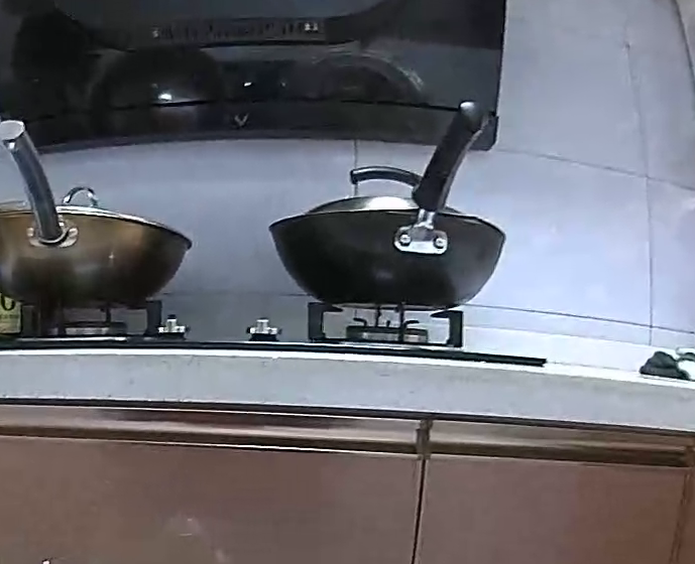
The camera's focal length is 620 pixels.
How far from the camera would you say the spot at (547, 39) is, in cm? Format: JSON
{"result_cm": 119.8}
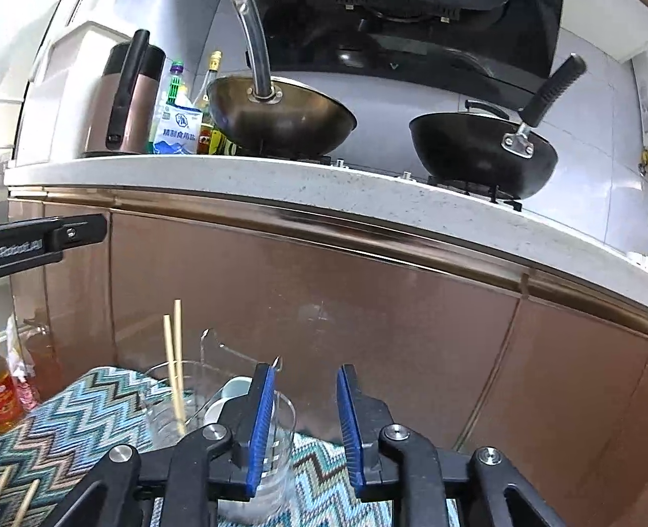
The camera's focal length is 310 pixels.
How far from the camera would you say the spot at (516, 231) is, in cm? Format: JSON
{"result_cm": 27.5}
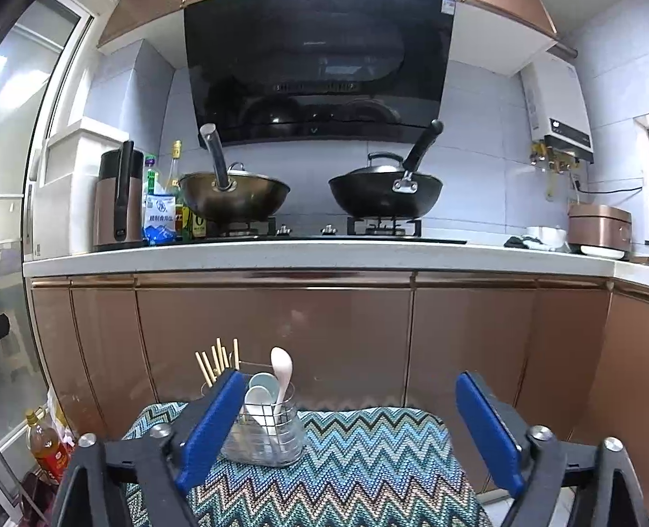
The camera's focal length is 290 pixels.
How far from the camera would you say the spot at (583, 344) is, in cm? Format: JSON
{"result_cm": 50.7}
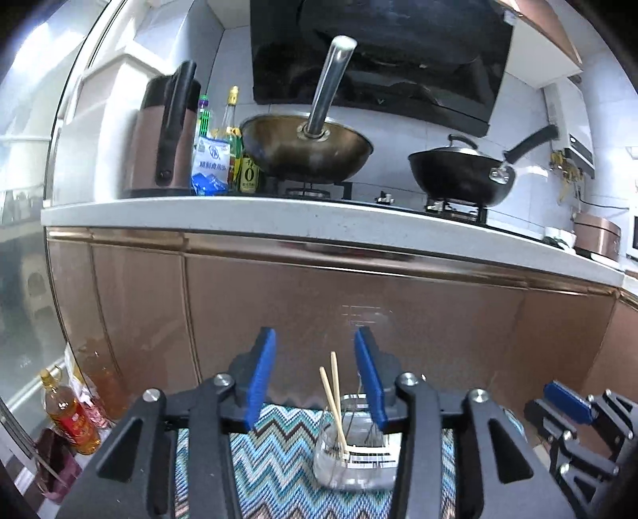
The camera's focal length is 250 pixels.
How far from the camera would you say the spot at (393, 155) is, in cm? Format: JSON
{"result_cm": 79.6}
